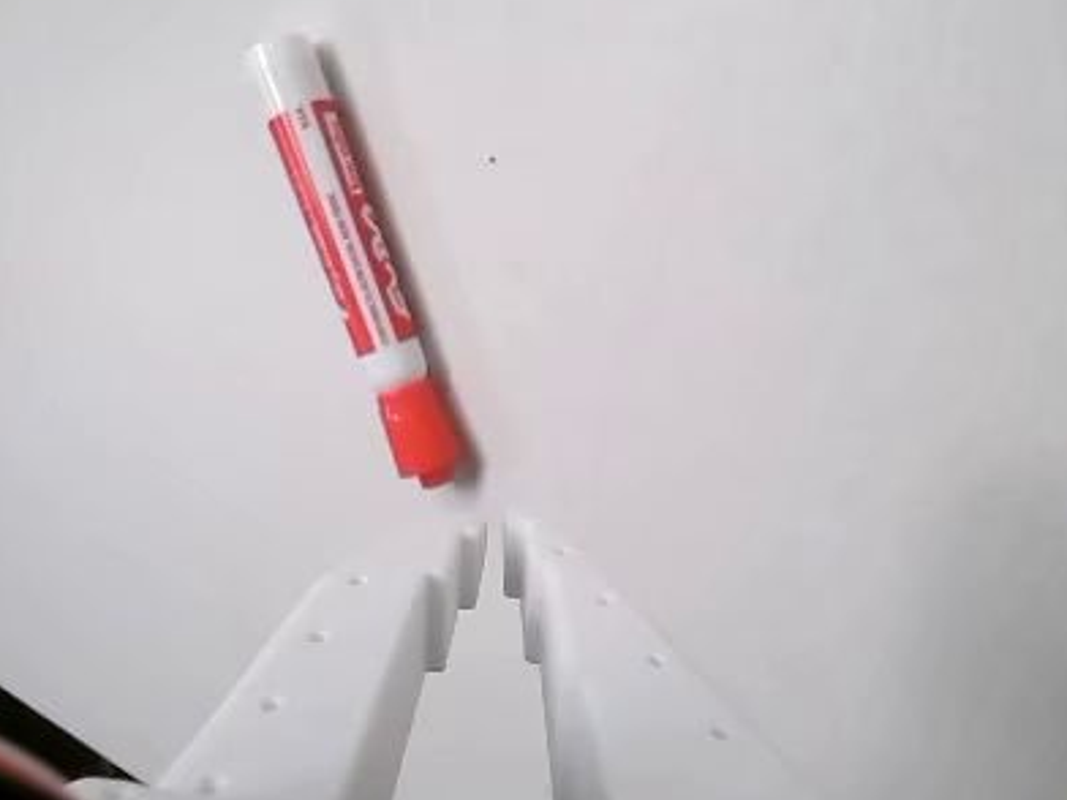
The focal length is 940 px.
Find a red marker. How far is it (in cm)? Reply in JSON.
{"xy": [306, 126], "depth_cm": 24.3}
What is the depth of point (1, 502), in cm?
43.6
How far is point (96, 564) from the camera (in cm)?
40.3
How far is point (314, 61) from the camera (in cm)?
24.6
